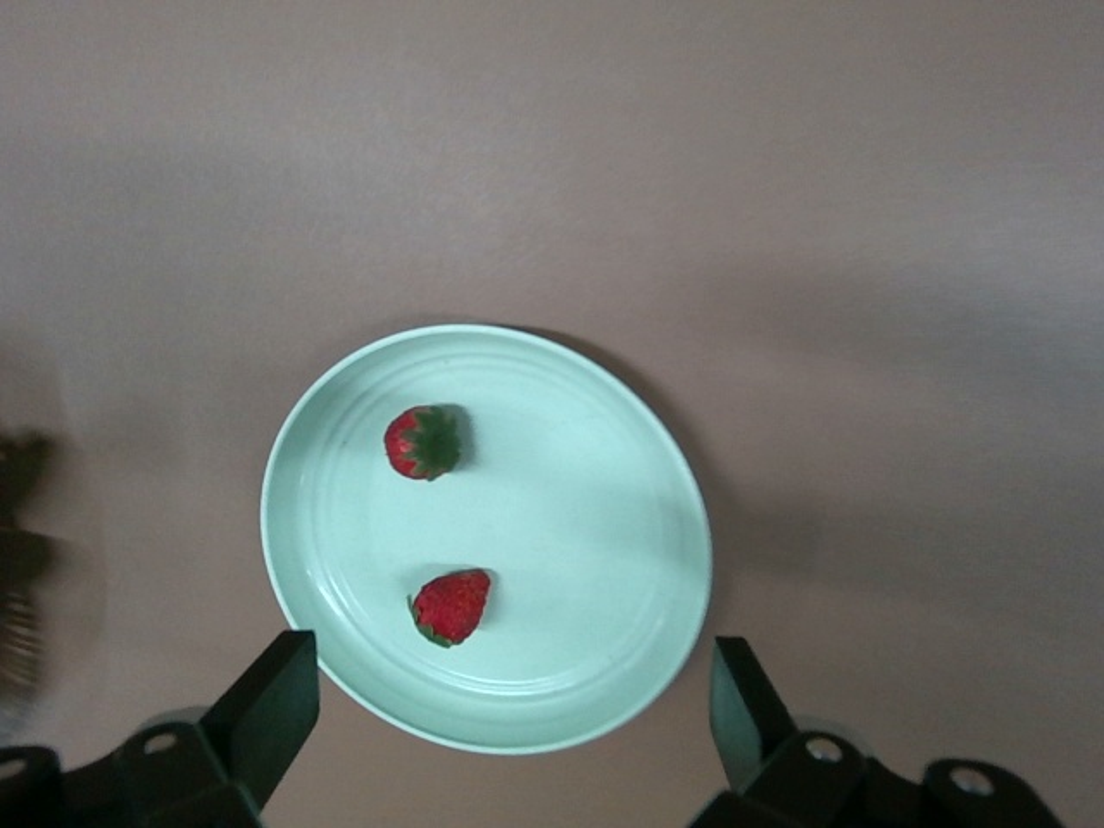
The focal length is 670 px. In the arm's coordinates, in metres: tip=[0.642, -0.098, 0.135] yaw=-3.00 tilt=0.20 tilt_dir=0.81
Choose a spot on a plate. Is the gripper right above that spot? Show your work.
Plate: pixel (573, 499)
Spot straight below the gripper: (581, 500)
Offset right in the picture ~ -0.003 m
Offset up in the picture ~ 0.000 m
Picture right, in the arm's axes = (cos(yaw), sin(yaw)) = (cos(-3.00), sin(-3.00)) = (-0.990, -0.141)
Picture up, in the arm's axes = (-sin(yaw), cos(yaw)) = (0.141, -0.990)
Move = offset right * picture right + offset up * picture up = -0.003 * (-0.990, -0.141) + 0.000 * (0.141, -0.990) = (0.003, 0.000) m
Goal = tip + move = (0.642, -0.098) + (0.003, 0.000) = (0.645, -0.098) m
Length of the move = sqrt(0.003**2 + 0.000**2) = 0.003 m
Lined up (within 0.02 m)? 0.003 < 0.02, so yes
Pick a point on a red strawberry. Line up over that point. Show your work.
Red strawberry: pixel (445, 611)
Spot straight below the gripper: (581, 500)
Offset right in the picture ~ -0.057 m
Offset up in the picture ~ -0.044 m
Picture right, in the arm's axes = (cos(yaw), sin(yaw)) = (cos(-3.00), sin(-3.00)) = (-0.990, -0.141)
Picture up, in the arm's axes = (-sin(yaw), cos(yaw)) = (0.141, -0.990)
Move = offset right * picture right + offset up * picture up = -0.057 * (-0.990, -0.141) + (-0.044) * (0.141, -0.990) = (0.050, 0.052) m
Goal = tip + move = (0.642, -0.098) + (0.050, 0.052) = (0.692, -0.046) m
Length of the move = sqrt(0.050**2 + 0.052**2) = 0.072 m
Lined up before moving (within 0.02 m)? 0.072 >= 0.02, so no
